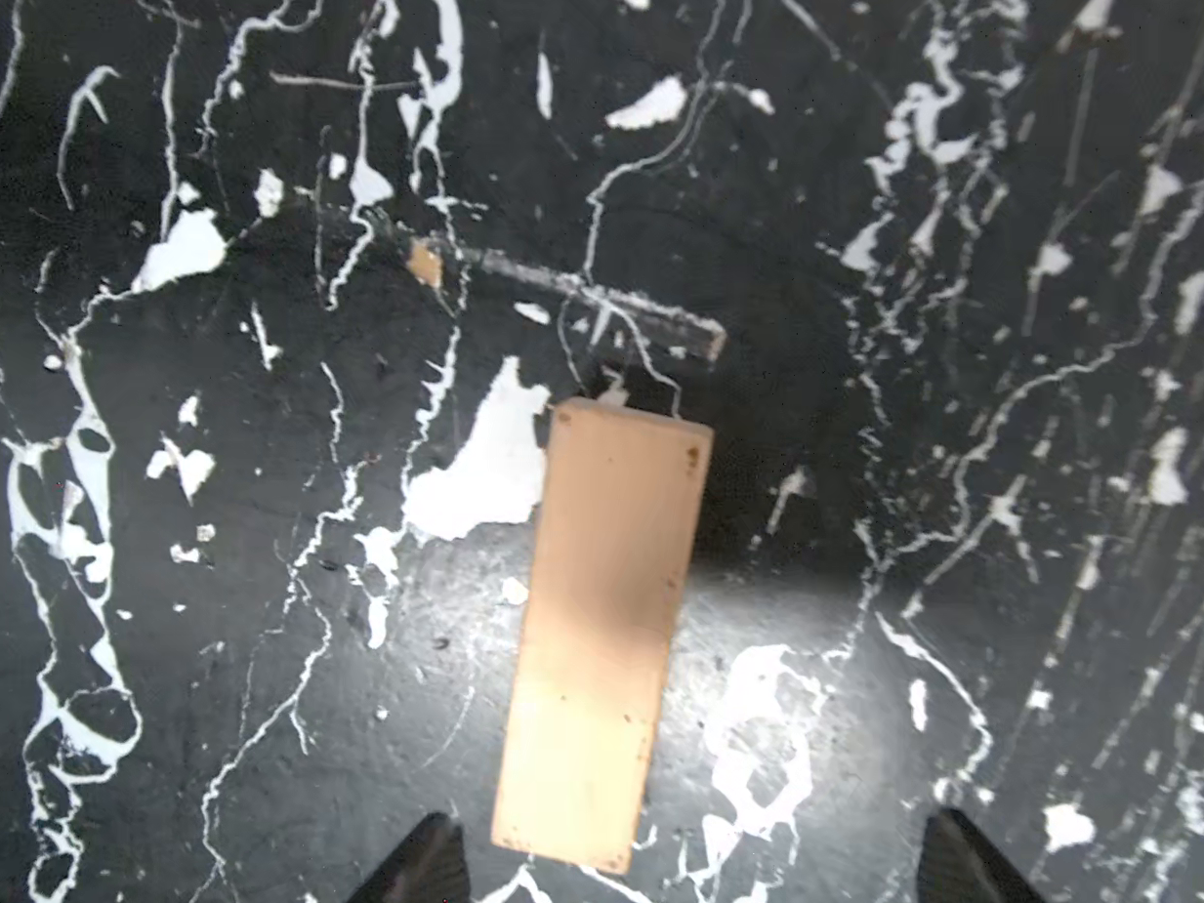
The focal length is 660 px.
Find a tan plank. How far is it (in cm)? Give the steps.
Pixel: (629, 463)
Endpoints: (549, 857), (636, 411)
Size in the image = sqrt((636 - 549)**2 + (857 - 411)**2) = 454 px
Actual size ~ 8.9 cm
Depth = focal length * actual size / size in the image = 660 * 8.9 / 454 = 12.9 cm
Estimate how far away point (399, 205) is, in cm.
13.1
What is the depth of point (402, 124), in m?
0.128
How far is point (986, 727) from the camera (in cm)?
14.3
